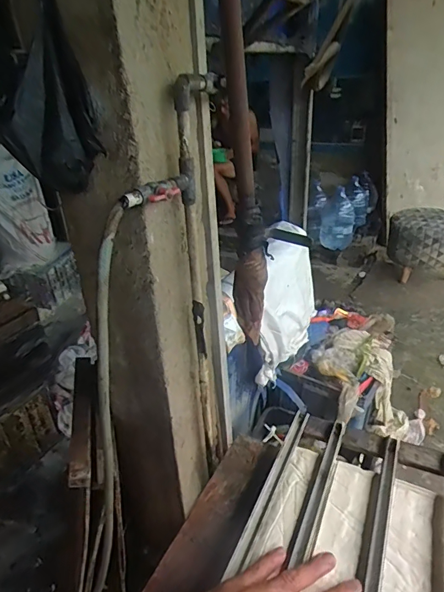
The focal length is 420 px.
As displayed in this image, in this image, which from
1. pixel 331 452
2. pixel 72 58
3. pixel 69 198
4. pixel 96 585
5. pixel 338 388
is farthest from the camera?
pixel 338 388

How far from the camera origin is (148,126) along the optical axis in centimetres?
73.0

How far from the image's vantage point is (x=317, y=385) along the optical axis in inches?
68.11

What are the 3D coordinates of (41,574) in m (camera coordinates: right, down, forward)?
(-0.614, 0.950, 1.388)

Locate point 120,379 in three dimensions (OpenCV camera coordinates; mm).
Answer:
(-256, 212, 1049)

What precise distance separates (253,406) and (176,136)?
1.228m

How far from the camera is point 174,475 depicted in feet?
3.651

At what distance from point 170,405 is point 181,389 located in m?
0.062

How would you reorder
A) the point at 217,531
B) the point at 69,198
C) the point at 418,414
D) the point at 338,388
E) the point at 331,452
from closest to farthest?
1. the point at 217,531
2. the point at 331,452
3. the point at 69,198
4. the point at 338,388
5. the point at 418,414

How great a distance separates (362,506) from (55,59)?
0.756 m

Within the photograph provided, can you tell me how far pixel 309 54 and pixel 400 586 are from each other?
1.593m

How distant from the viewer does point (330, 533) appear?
416 mm

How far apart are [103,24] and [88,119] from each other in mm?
136

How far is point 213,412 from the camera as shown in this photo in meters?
1.224

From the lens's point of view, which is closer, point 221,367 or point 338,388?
point 221,367

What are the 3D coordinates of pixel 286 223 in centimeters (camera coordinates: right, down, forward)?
(28.8, -32.2, 186.7)

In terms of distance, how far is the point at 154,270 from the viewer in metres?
0.845

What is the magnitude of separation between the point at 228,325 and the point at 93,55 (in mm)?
823

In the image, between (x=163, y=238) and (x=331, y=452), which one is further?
(x=163, y=238)

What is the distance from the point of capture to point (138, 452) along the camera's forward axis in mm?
1143

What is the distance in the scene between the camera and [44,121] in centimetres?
66.7

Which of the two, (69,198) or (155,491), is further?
(155,491)

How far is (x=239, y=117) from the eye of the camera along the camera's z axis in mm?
694
